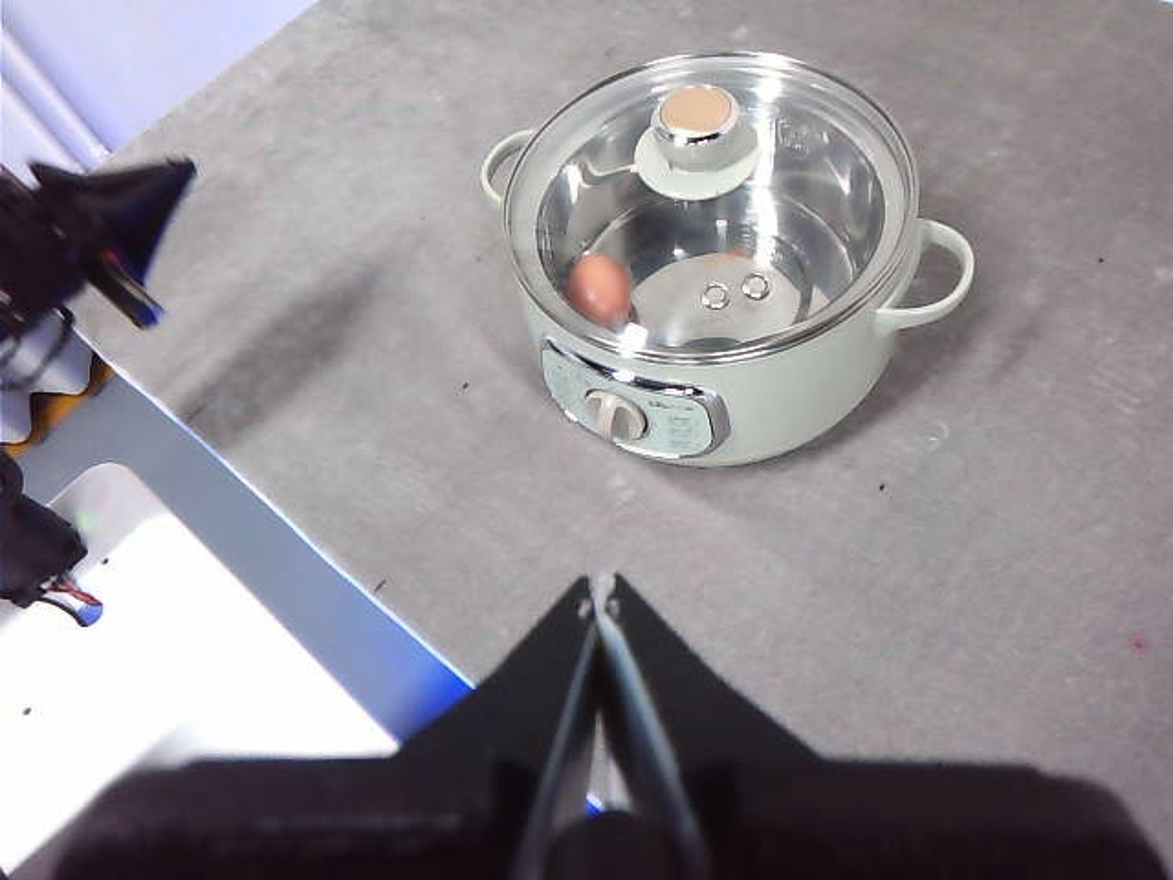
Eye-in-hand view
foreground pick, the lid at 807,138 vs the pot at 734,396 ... the pot
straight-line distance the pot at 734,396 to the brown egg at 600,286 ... 6 in
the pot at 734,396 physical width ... 10 in
